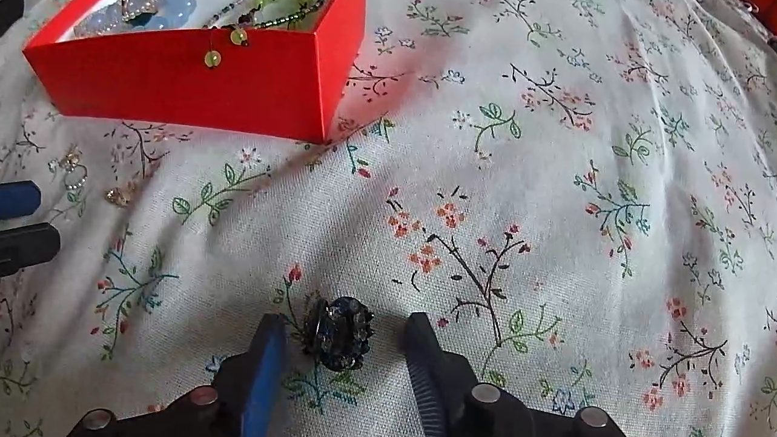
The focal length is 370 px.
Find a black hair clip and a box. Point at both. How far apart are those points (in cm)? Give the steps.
Black hair clip: pixel (336, 330), depth ~ 11.4 cm
Box: pixel (283, 83), depth ~ 13.7 cm
Offset across the image ~ 9.1 cm
Depth offset = 13.7 - 11.4 = 2.3 cm
Straight-line distance = sqrt(offset across the image**2 + depth offset**2) = sqrt(9.1**2 + 2.3**2) = 9.4 cm
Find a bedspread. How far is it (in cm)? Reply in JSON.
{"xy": [572, 163], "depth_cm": 15.2}
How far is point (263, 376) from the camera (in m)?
0.087
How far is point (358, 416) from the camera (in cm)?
10.8
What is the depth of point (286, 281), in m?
0.135
